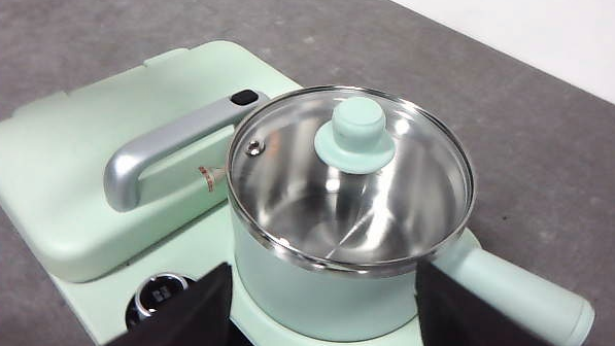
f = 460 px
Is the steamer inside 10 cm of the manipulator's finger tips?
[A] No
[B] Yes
A
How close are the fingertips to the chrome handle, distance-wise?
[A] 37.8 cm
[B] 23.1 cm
B
